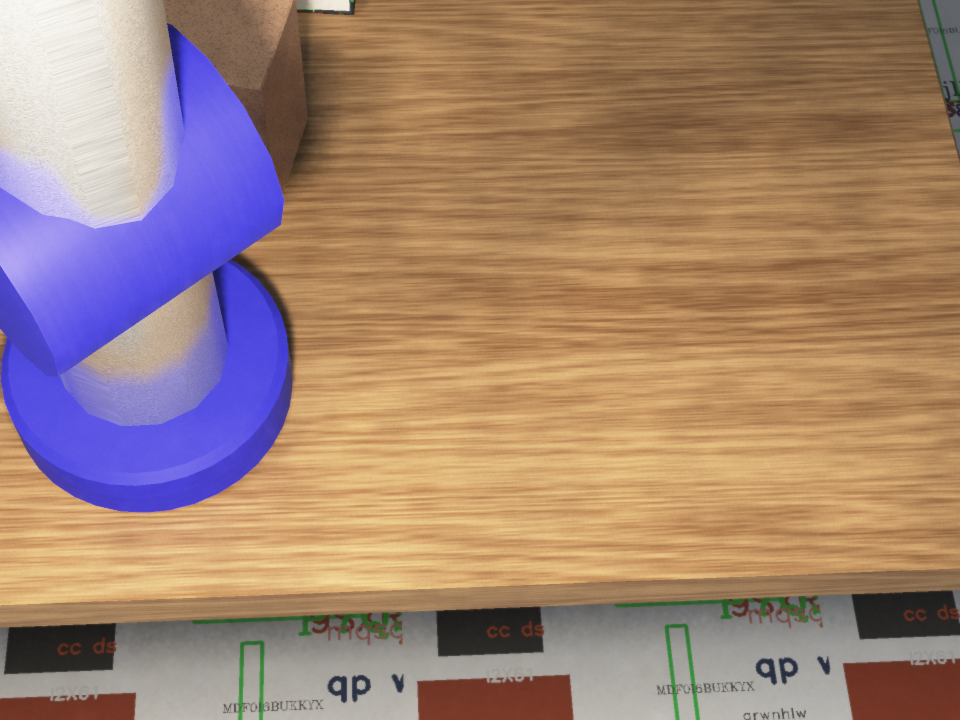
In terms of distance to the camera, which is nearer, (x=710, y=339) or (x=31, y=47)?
(x=31, y=47)

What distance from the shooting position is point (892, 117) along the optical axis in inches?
31.94

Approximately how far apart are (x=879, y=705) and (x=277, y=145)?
0.80 meters

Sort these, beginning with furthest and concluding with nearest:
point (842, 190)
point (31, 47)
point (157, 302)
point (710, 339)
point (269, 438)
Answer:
point (842, 190) > point (710, 339) > point (269, 438) > point (157, 302) > point (31, 47)

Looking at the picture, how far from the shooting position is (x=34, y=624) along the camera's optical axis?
684mm

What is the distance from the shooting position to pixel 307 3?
0.83 meters

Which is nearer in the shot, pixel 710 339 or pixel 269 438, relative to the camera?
pixel 269 438

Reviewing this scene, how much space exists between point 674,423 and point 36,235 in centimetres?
31.3

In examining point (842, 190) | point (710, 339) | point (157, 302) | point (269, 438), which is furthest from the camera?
point (842, 190)

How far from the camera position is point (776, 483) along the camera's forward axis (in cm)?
70.1

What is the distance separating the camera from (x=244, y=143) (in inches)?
22.16

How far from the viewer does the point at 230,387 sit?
0.68 m

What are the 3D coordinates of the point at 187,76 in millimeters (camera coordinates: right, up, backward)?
(-105, 102, -556)

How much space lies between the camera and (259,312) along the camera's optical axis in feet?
2.29

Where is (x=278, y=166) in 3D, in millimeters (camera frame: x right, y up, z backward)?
(-98, 94, -752)

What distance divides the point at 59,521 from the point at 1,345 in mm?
98

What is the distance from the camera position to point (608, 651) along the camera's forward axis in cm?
131.0

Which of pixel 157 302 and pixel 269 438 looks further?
pixel 269 438

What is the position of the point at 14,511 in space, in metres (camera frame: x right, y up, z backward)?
(-0.205, -0.067, -0.683)

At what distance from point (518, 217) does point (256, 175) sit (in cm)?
22.6

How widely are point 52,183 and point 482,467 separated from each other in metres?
0.26

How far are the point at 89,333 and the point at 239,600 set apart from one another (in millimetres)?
167

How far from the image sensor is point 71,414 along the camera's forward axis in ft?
2.19
